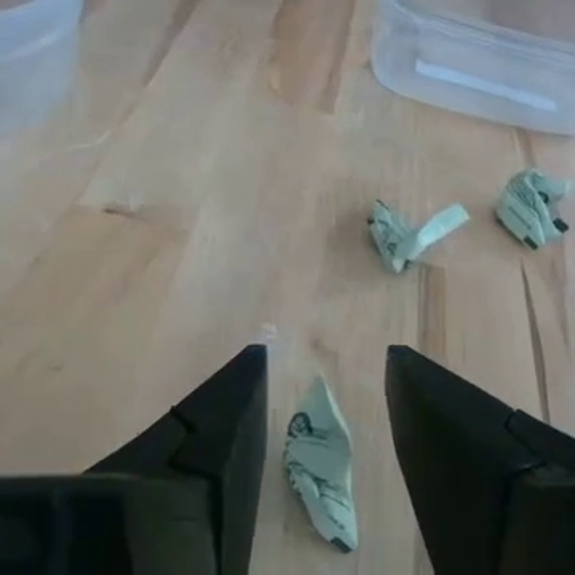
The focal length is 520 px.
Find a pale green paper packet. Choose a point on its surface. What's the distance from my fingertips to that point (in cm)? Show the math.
Where the fingertips would meet: at (337, 374), depth ≈ 10.9 cm
Pale green paper packet: at (318, 444), depth ≈ 14.1 cm
Forward = object depth - fingertip depth = 14.1 - 10.9 = 3.2 cm
Right of the fingertips ≈ -0.2 cm
Down from the fingertips ≈ 2.5 cm
Total distance = √(forward² + right² + down²) = √(3.2² + (-0.2)² + 2.5²) = 4.1 cm
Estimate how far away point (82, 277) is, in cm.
17.4
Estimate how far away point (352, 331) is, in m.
0.180
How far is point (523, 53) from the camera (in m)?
0.247
